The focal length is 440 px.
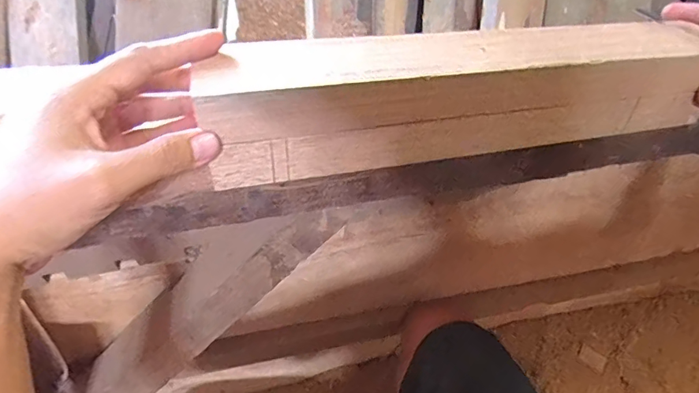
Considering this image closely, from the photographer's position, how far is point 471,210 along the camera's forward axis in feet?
2.038

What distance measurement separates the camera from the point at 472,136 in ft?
1.076

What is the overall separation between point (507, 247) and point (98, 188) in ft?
2.036

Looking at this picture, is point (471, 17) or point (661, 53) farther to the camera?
point (471, 17)

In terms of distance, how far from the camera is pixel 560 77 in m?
0.316

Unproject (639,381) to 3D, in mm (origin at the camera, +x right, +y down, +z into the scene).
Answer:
(600, 382, 888)

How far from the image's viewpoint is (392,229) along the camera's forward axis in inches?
23.62

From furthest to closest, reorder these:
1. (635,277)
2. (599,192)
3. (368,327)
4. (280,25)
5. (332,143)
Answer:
(280,25) > (635,277) > (368,327) > (599,192) > (332,143)

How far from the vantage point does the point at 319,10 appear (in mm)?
1083

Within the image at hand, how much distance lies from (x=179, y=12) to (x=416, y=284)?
30.64 inches

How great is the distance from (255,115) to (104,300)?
0.420m

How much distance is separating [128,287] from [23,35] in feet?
2.600

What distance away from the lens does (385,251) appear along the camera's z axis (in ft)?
2.074

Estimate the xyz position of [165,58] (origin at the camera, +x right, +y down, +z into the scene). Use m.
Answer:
(-0.109, -0.082, 0.267)

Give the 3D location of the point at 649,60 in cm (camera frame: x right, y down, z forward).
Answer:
(22.5, -10.2, 32.5)

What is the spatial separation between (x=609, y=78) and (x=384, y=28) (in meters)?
0.760

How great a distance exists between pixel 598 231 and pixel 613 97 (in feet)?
1.537

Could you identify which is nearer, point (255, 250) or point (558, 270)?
point (255, 250)

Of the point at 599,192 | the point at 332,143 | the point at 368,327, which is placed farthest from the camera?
the point at 368,327

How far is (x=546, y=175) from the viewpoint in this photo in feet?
1.279

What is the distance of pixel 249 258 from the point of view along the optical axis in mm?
417

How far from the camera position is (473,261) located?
2.318 feet

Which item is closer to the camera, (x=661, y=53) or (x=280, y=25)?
(x=661, y=53)
